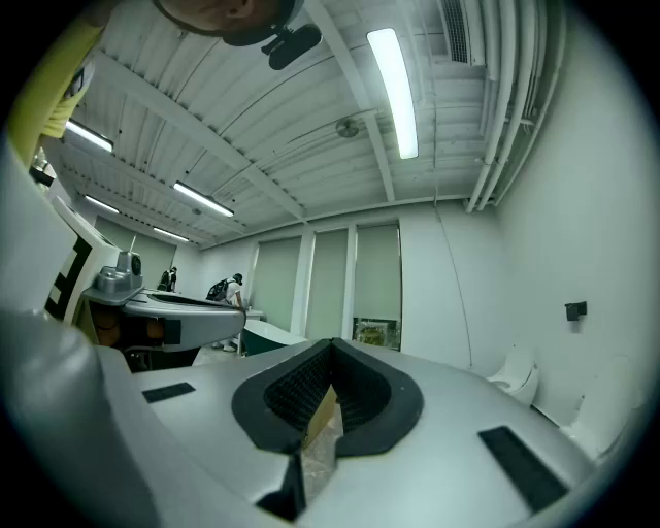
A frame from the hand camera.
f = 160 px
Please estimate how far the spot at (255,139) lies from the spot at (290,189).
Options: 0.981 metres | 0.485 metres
0.981 metres
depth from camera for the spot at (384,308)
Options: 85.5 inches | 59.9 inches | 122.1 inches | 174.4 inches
85.5 inches
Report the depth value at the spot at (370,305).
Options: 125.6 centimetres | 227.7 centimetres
227.7 centimetres
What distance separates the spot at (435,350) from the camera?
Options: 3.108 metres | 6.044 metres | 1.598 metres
1.598 metres
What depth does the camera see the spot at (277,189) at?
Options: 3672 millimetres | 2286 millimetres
2286 millimetres
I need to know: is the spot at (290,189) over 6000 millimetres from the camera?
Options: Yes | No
No
